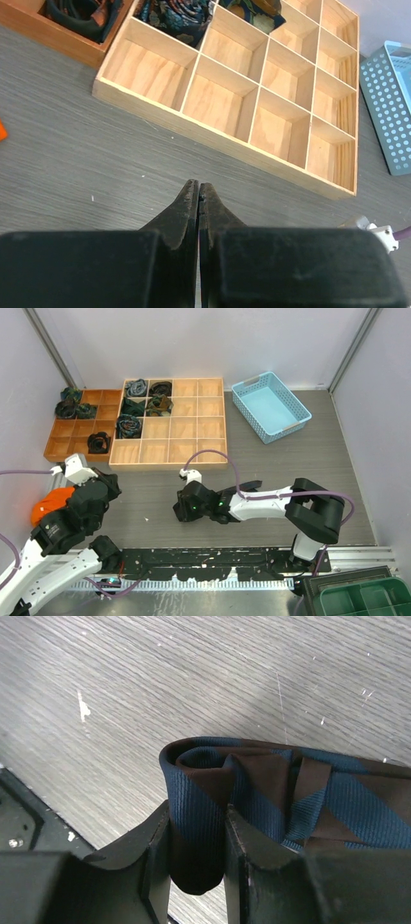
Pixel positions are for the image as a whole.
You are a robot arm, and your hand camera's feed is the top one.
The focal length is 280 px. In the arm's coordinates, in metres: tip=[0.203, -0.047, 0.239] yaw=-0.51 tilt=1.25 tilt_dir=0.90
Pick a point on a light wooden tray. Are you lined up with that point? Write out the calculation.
Light wooden tray: at (212, 138)
Spot straight below the gripper: (122, 226)
Offset right in the image ~ 0.108 m
Offset up in the image ~ 0.124 m
Image right, in the arm's axes = (cos(yaw), sin(yaw)) = (cos(-0.51), sin(-0.51)) = (0.873, -0.488)
Image up, in the arm's axes = (-sin(yaw), cos(yaw)) = (0.488, 0.873)
Move = offset right * image right + offset up * image up = 0.108 * (0.873, -0.488) + 0.124 * (0.488, 0.873) = (0.155, 0.056) m
New position = tip + move = (0.203, -0.047) + (0.155, 0.056) = (0.358, 0.009) m
Distance to move = sqrt(0.155**2 + 0.056**2) = 0.165 m
Lined up (within 0.02 m)? 0.165 >= 0.02, so no
